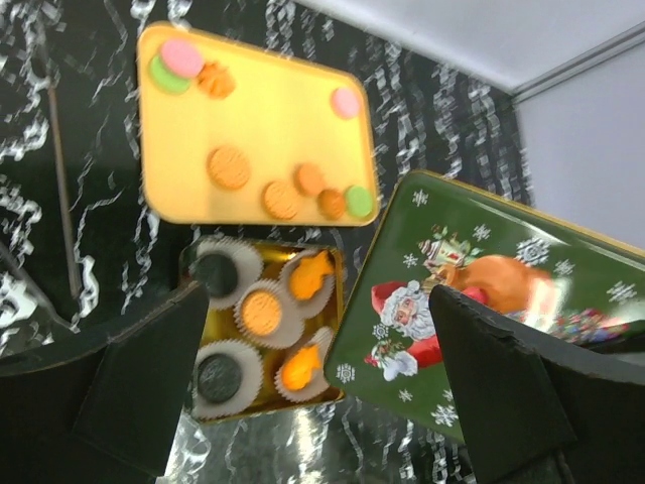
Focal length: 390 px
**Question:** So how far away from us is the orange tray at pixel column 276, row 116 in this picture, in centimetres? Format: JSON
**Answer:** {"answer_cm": 49.8}

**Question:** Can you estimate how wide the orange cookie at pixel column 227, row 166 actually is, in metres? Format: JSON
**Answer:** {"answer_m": 0.047}

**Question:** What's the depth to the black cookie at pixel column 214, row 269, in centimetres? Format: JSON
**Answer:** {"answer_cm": 40.2}

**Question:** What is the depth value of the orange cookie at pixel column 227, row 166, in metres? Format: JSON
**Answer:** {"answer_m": 0.437}

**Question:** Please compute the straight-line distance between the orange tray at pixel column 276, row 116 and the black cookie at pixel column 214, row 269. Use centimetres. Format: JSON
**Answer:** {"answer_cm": 21.8}

